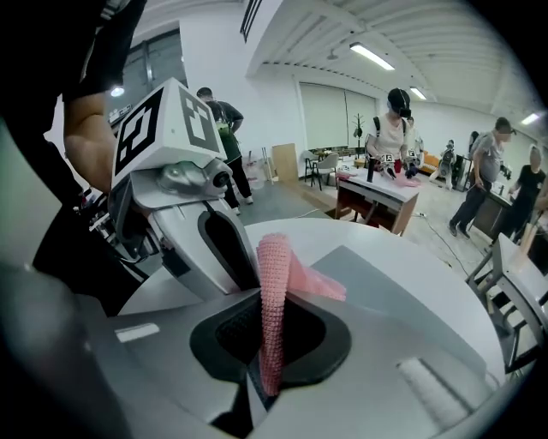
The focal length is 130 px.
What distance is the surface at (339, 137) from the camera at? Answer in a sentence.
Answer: It's roughly 3.37 m from the lens.
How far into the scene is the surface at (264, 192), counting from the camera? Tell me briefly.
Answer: About 2.35 m from the camera.
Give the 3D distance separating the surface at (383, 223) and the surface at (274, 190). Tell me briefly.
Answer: 1.81 m
